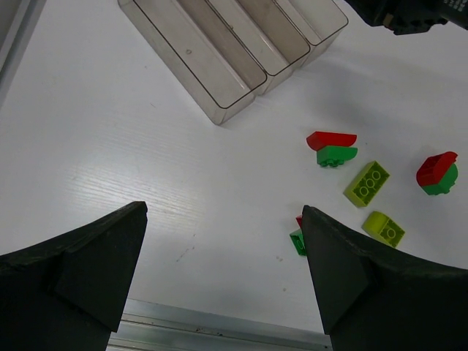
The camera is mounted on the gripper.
**Is the red lego located at [319, 139] at a distance of less than 50 centimetres from the tips of the gripper fingers? Yes or no?**
yes

**Side of the yellow-green lego located at [371, 178] with respect to the end effector: left or right?**
right

